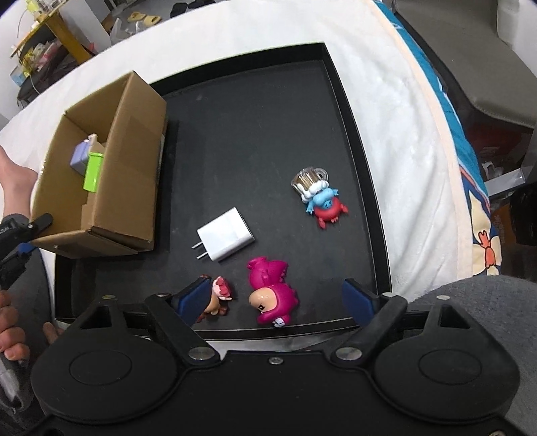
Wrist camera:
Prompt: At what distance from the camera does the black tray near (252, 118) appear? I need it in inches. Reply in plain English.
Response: The distance from the camera to the black tray near (252, 118) is 11.4 in.

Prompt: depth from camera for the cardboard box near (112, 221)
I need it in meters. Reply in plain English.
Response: The depth of the cardboard box near (112, 221) is 0.185 m.

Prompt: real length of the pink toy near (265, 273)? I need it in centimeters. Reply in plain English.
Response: At its longest, the pink toy near (265, 273) measures roughly 3.7 cm.

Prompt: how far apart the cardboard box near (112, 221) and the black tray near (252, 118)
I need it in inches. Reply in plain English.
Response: The straight-line distance between the cardboard box near (112, 221) and the black tray near (252, 118) is 7.8 in.

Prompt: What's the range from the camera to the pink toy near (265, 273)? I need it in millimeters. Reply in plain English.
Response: The z-distance from the camera to the pink toy near (265, 273) is 210 mm.

